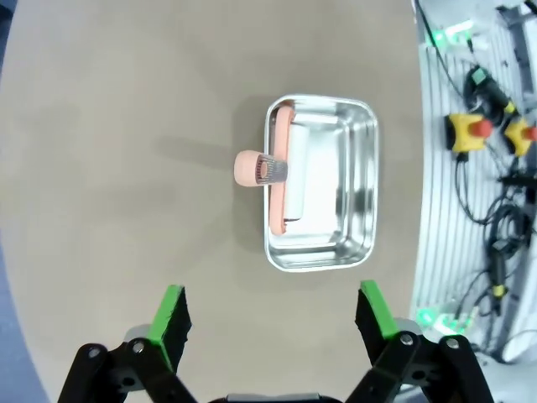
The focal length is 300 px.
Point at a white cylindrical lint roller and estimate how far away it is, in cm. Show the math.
Pixel: (299, 133)
Endpoints: (292, 220), (299, 125)
Size in pixels = √((299 - 292)² + (220 - 125)²) = 95 px
Real size ≈ 10.0 cm
Depth = focal length · real size / size in pixels = 300 · 10.0 / 95 = 31.6 cm
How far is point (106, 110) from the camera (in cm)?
30.6
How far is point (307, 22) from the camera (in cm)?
33.9
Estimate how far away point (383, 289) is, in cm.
40.7
